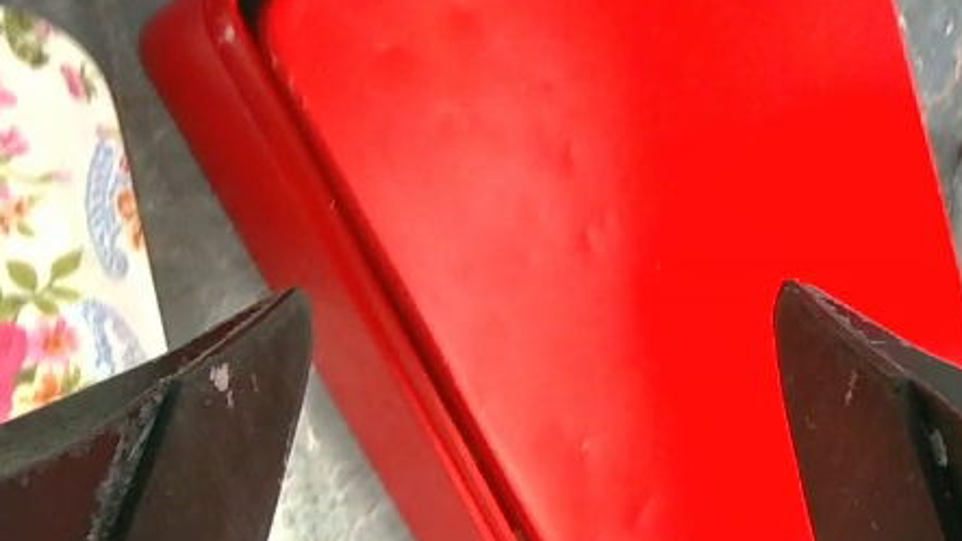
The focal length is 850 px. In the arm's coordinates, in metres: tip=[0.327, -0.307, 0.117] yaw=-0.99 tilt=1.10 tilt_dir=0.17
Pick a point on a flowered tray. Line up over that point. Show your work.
Flowered tray: at (1, 296)
Where the gripper would land: (447, 303)
Gap right in the picture ≈ -0.073 m
Gap up in the picture ≈ 0.001 m
Picture right, in the arm's axes = (cos(yaw), sin(yaw)) = (cos(-0.99), sin(-0.99)) = (0.549, -0.836)
Picture up, in the arm's axes = (-sin(yaw), cos(yaw)) = (0.836, 0.549)
Move = gap right × picture right + gap up × picture up = -0.073 × (0.549, -0.836) + 0.001 × (0.836, 0.549) = (-0.039, 0.062) m
Goal = tip + move = (0.327, -0.307) + (-0.039, 0.062) = (0.288, -0.245) m
Length of the move = √((-0.039)² + 0.062²) = 0.073 m
Lined up before the move (within 0.02 m)? 0.073 ≥ 0.02, so no
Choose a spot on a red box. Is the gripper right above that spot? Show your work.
Red box: at (541, 118)
Where the gripper would land: (447, 303)
Gap right in the picture ≈ 0.024 m
Gap up in the picture ≈ 0.040 m
Picture right, in the arm's axes = (cos(yaw), sin(yaw)) = (cos(-0.99), sin(-0.99)) = (0.549, -0.836)
Picture up, in the arm's axes = (-sin(yaw), cos(yaw)) = (0.836, 0.549)
Move = gap right × picture right + gap up × picture up = 0.024 × (0.549, -0.836) + 0.040 × (0.836, 0.549) = (0.047, 0.002) m
Goal = tip + move = (0.327, -0.307) + (0.047, 0.002) = (0.374, -0.305) m
Length of the move = √(0.047² + 0.002²) = 0.047 m
Lined up (within 0.02 m)? 0.047 ≥ 0.02, so no
